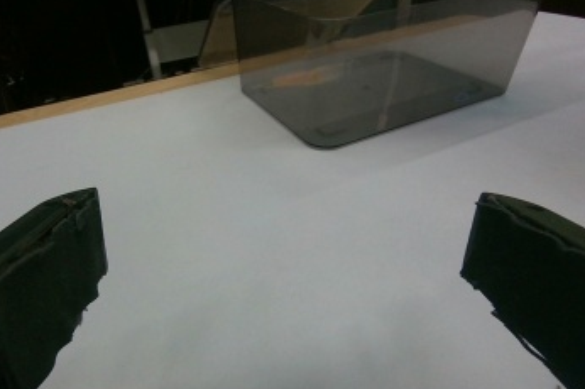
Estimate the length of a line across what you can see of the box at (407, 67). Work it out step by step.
Real size ≈ 25.3 cm
Edges: (240, 67), (514, 67)
Apparent size = 514 - 240 = 274 px
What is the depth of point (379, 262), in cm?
20.1
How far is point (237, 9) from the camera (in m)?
0.338
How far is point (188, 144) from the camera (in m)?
0.317
